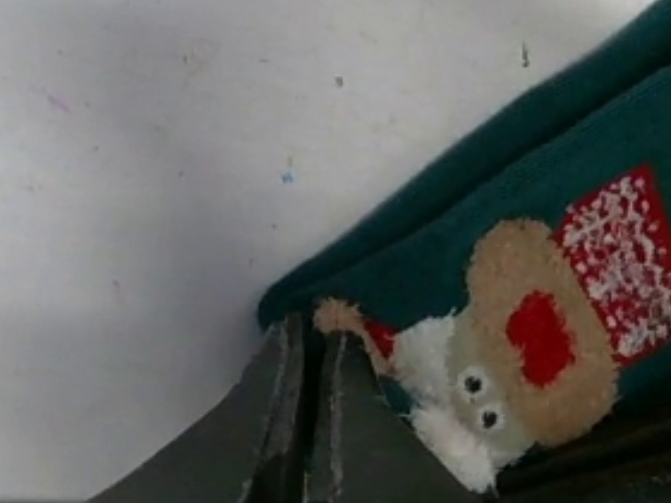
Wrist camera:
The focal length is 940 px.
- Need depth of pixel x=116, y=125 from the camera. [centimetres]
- 13.6 cm
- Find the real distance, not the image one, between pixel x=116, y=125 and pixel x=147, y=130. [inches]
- 0.2 in
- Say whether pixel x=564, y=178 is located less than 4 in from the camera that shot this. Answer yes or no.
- no
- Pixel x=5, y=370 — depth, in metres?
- 0.144 m
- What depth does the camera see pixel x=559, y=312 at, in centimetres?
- 17.6 cm
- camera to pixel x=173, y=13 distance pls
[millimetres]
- 133 mm
